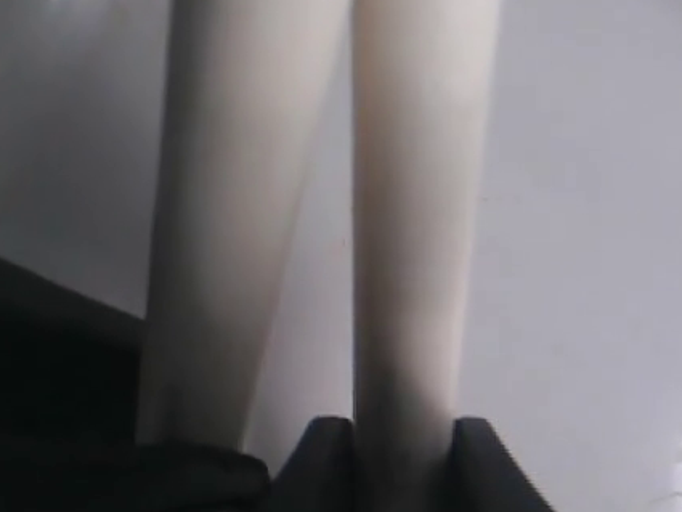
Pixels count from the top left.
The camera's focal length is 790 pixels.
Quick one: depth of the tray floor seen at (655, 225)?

~5.8 in

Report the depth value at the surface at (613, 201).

~5.8 in

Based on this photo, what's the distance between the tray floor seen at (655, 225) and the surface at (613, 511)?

~2.4 in

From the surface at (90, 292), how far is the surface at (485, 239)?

~2.9 in

